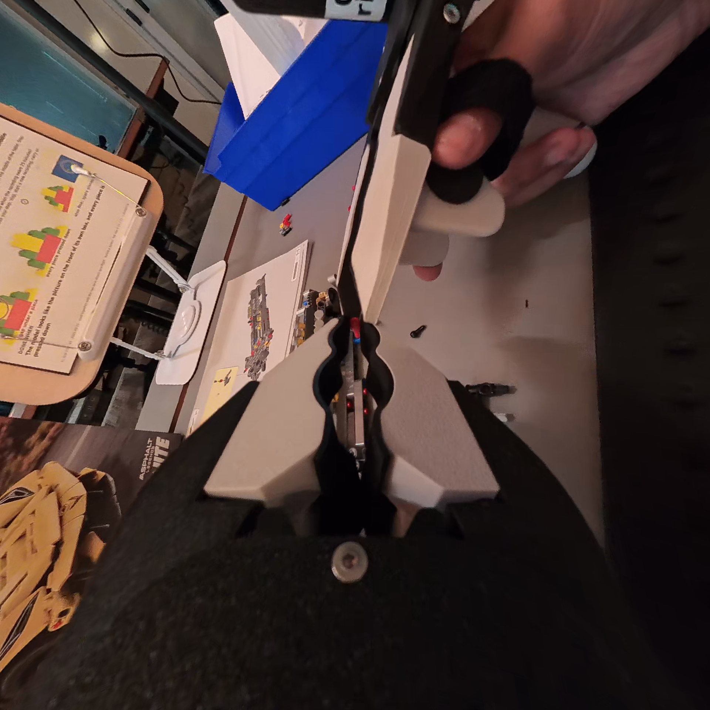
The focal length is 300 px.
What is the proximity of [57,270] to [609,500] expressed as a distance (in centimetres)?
55.3

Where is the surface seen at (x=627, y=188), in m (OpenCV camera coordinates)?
(0.140, -0.086, 0.153)

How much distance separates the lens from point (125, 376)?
3066 millimetres

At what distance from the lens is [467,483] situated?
66 millimetres

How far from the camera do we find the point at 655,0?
116 mm

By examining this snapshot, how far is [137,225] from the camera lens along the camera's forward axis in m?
0.39

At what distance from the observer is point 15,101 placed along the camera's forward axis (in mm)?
2861

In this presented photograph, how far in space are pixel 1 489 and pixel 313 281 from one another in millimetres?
364

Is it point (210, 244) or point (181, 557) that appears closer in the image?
point (181, 557)

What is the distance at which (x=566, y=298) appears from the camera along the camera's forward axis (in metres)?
0.17

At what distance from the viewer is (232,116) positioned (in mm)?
463

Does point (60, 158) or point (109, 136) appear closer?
point (60, 158)

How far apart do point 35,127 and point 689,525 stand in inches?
26.82

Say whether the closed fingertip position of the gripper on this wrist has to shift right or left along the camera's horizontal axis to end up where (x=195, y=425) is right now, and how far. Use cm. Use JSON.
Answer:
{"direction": "left", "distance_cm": 21.2}

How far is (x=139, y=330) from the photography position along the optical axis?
286.6 cm

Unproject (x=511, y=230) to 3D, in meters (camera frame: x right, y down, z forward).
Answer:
(0.108, -0.086, 0.206)

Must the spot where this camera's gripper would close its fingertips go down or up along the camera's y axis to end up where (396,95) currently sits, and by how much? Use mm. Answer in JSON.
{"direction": "up", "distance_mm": 80}

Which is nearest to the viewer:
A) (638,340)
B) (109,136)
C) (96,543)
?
(638,340)

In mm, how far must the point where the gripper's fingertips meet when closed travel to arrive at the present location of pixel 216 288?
438

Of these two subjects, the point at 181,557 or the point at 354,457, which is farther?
the point at 354,457

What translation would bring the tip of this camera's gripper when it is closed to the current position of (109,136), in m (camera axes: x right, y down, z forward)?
(-2.749, -2.428, 3.179)

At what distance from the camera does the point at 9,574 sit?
0.904 feet

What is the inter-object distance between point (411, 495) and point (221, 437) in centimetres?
4.9

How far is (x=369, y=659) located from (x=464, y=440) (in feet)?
0.16

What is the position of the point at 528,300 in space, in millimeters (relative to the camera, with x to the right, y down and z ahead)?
(107, -34, 185)

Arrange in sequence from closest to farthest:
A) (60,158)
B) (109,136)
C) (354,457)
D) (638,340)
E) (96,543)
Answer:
(638,340), (354,457), (96,543), (60,158), (109,136)

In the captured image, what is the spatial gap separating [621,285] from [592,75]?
10.0cm
